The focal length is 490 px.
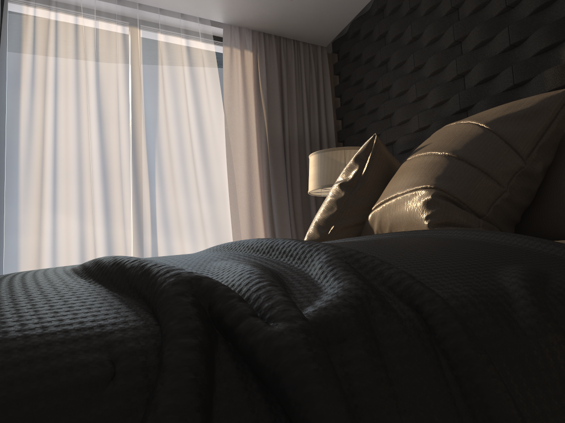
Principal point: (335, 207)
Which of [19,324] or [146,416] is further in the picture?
[19,324]

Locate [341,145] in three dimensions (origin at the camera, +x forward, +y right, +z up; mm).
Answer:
(4293, 48, 545)

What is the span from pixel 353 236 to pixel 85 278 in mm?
1225

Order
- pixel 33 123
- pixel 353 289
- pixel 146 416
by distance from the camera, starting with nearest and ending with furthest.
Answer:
1. pixel 146 416
2. pixel 353 289
3. pixel 33 123

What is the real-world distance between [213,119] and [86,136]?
913 millimetres

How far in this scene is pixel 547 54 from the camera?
2.20m

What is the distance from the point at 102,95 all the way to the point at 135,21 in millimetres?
616

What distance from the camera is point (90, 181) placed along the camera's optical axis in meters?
3.14

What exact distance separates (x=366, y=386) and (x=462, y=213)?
0.92m

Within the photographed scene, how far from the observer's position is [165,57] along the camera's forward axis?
3594 millimetres

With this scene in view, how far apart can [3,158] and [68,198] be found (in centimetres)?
42

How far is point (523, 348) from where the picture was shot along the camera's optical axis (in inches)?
13.1

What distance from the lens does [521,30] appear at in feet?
7.55

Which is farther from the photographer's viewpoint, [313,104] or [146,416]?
[313,104]

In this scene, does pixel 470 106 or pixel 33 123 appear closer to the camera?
pixel 470 106

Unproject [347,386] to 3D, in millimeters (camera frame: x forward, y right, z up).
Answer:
(274, 6, -102)

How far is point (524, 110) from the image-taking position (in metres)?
1.23

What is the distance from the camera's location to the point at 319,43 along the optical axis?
4.27 m

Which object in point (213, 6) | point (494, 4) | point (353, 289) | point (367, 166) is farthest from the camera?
point (213, 6)

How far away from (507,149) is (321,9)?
2.87 meters

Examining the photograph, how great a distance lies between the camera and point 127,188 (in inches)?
132

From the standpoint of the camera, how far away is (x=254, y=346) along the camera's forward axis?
0.84 feet

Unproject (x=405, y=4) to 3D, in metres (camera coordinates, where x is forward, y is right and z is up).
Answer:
(3.21, 0.46, 1.34)
